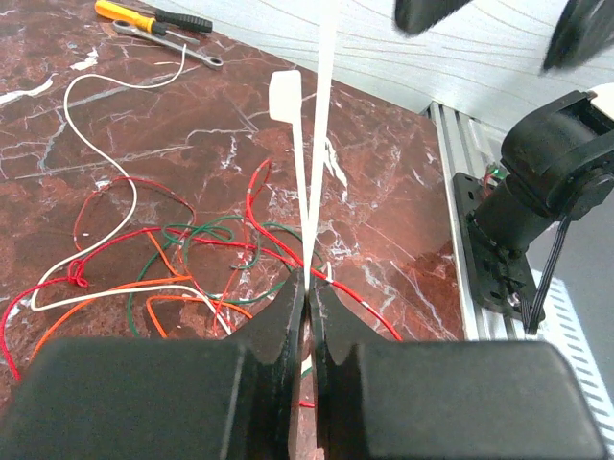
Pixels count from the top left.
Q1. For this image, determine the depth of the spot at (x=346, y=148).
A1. 17.2 inches.

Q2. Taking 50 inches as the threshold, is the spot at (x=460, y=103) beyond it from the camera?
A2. No.

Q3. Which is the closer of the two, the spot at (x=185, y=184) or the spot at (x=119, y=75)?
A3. The spot at (x=185, y=184).

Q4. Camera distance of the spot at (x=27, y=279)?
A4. 8.8 inches.

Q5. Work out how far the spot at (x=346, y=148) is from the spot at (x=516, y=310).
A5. 9.5 inches.

